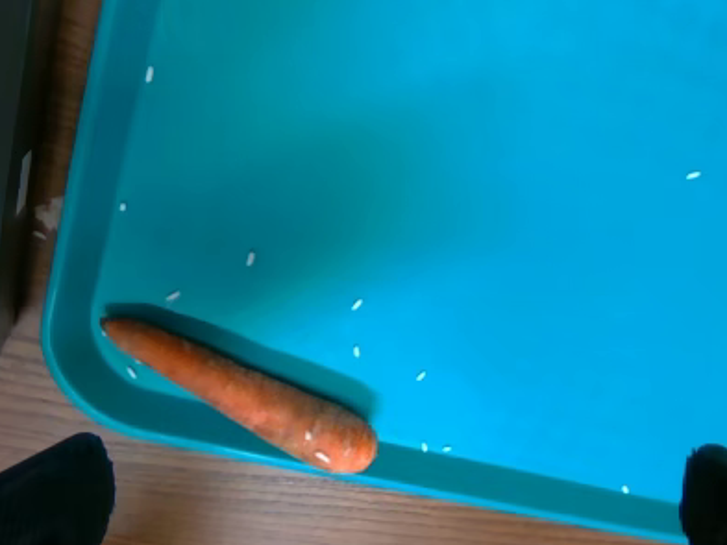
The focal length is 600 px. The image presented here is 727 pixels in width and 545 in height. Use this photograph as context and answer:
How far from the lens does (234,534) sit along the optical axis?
317mm

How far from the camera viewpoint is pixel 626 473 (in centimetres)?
32.1

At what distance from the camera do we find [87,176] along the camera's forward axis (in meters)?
0.226

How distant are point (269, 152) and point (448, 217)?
0.079 m

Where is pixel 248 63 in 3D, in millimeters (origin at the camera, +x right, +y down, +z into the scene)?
(-42, -78, 225)

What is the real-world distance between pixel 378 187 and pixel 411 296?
5.2 centimetres

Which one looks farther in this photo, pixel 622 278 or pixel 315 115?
pixel 622 278

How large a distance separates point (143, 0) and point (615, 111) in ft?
0.609

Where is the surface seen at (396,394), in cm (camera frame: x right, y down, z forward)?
(1.6, 5.8, 28.8)

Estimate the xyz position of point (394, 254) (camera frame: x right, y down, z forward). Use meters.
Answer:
(0.014, -0.008, 0.259)

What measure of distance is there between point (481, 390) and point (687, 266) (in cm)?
11.3

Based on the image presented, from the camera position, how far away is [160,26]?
0.715 feet

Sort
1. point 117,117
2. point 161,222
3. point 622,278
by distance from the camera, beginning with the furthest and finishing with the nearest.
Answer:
point 622,278
point 161,222
point 117,117

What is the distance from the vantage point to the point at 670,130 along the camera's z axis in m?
0.247

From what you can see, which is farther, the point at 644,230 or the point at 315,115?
the point at 644,230

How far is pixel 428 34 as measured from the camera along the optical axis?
225 millimetres

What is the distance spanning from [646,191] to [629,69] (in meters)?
0.054

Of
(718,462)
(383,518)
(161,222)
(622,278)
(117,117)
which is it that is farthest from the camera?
(383,518)

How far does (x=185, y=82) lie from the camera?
0.742 ft

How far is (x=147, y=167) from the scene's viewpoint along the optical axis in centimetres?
23.7

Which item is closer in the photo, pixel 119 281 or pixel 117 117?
pixel 117 117

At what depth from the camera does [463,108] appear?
237mm

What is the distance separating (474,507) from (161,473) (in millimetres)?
162
